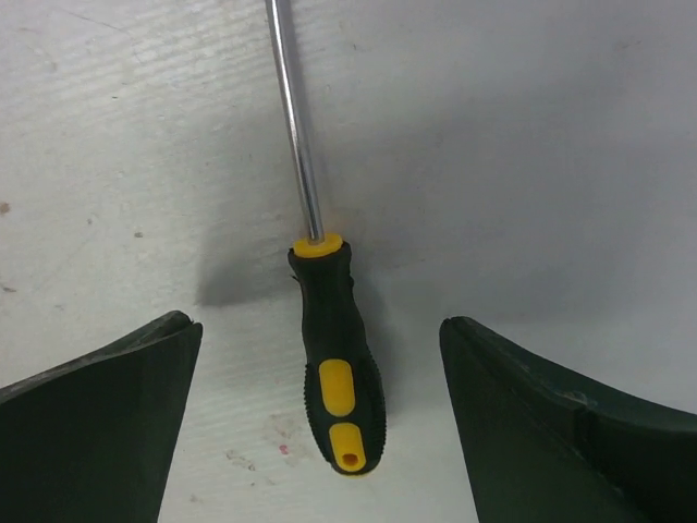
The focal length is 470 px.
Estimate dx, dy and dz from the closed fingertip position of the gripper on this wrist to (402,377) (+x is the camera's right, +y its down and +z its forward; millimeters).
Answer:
(29, 23, 19)

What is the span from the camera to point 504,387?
0.093 meters

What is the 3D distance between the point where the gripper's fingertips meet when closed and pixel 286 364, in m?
0.027

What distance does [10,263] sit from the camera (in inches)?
5.82

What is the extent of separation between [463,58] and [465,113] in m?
0.014

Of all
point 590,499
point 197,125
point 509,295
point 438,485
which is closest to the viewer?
point 590,499

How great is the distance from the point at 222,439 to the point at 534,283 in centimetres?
12.9

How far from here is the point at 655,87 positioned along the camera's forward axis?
0.123m

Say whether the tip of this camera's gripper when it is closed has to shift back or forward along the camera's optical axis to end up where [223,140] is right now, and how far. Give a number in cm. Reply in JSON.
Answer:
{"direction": "back", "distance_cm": 2.0}

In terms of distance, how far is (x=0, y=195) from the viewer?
13.7cm

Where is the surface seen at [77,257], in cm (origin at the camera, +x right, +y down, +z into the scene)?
(-8.7, -0.1, 14.7)

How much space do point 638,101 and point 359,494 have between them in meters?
0.172

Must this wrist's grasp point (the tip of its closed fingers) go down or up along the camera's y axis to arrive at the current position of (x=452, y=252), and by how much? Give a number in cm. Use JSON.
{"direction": "up", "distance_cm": 2.1}

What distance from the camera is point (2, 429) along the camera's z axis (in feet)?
0.193

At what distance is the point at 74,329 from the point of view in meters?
0.160

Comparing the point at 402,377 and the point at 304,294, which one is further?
the point at 402,377

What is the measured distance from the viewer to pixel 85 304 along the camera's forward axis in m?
0.155

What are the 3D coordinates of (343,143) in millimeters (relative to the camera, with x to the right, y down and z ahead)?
(-1, -32, 130)

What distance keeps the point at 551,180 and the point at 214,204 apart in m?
0.097

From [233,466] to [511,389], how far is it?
14.1 centimetres

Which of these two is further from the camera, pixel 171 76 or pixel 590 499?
pixel 171 76

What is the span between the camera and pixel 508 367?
3.70 inches

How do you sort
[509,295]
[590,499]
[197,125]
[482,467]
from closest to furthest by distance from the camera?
[590,499]
[482,467]
[197,125]
[509,295]

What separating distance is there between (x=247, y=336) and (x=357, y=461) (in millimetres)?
55

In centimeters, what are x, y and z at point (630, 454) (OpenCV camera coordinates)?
(3.3, 2.2, 5.6)

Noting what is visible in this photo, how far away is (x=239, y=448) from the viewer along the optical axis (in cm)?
18.6

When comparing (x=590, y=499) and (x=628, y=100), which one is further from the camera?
(x=628, y=100)
